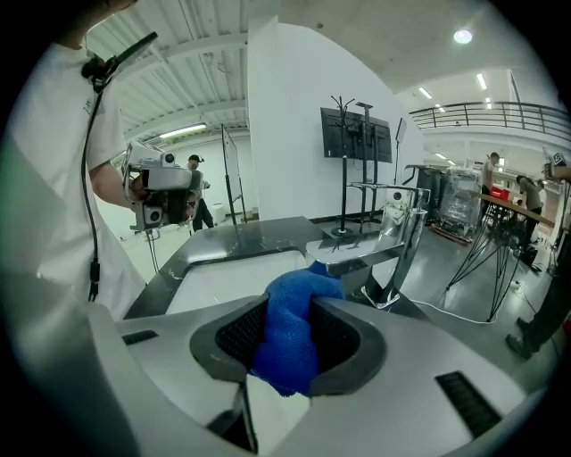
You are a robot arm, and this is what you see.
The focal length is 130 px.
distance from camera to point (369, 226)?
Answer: 74.9 in.
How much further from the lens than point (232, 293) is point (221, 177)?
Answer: 131.9 in.
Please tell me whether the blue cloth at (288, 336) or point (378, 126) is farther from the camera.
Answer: Point (378, 126).
